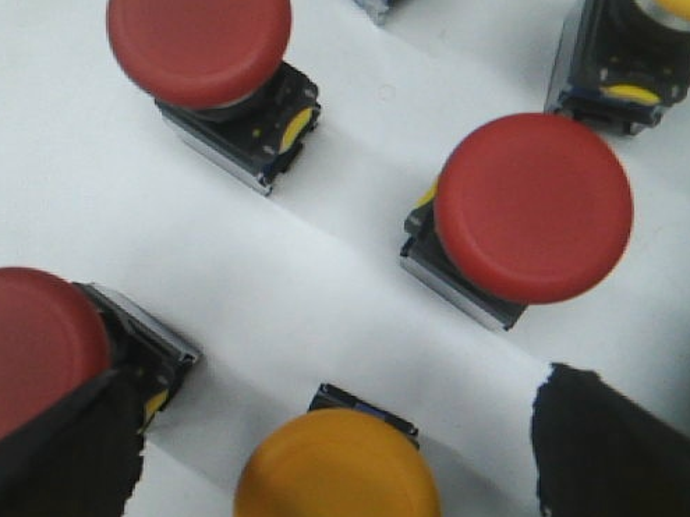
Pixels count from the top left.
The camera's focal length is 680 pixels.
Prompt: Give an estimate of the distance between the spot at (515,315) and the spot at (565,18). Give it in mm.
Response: ~105 mm

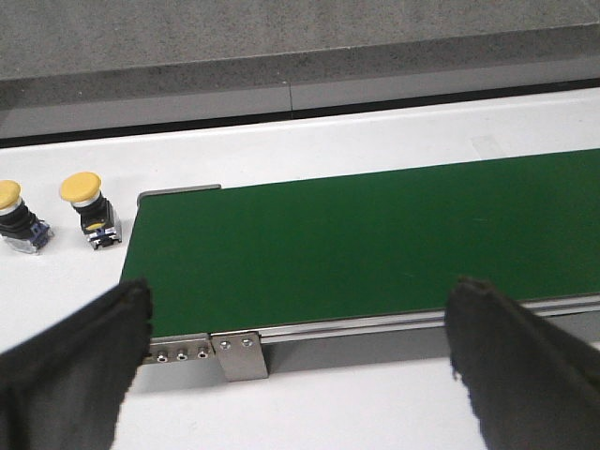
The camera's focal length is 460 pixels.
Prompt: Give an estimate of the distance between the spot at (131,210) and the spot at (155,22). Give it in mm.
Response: ~276 mm

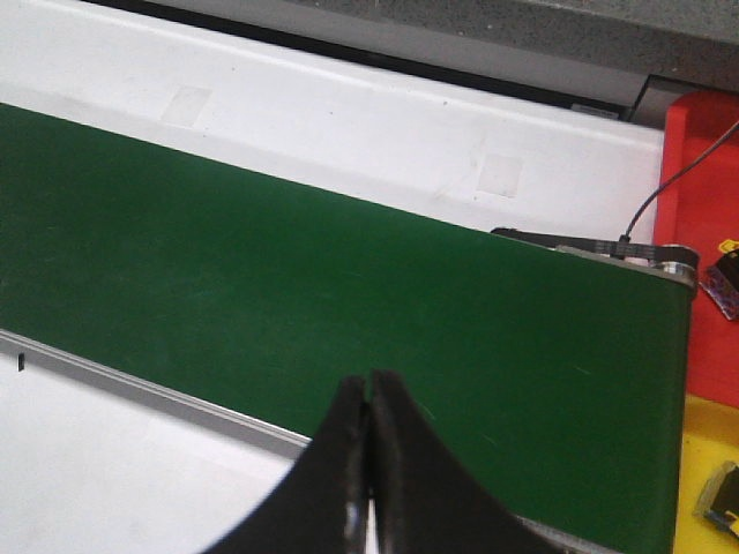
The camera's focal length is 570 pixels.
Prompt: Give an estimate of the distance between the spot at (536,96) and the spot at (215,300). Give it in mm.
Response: ~333 mm

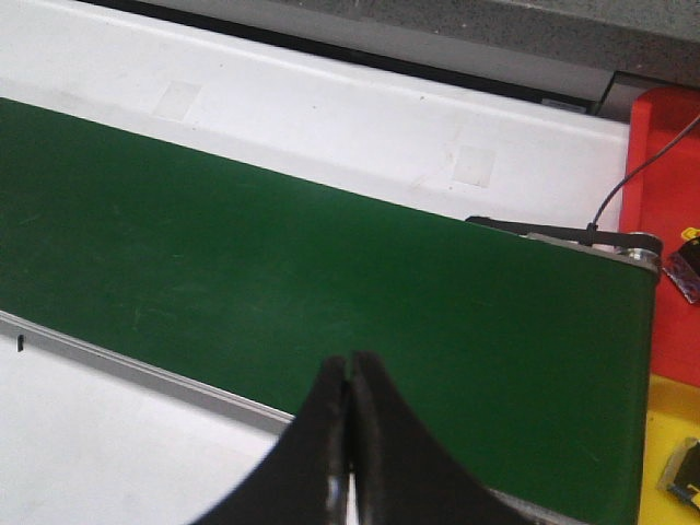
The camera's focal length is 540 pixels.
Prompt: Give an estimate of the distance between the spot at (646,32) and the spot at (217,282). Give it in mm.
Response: ~349 mm

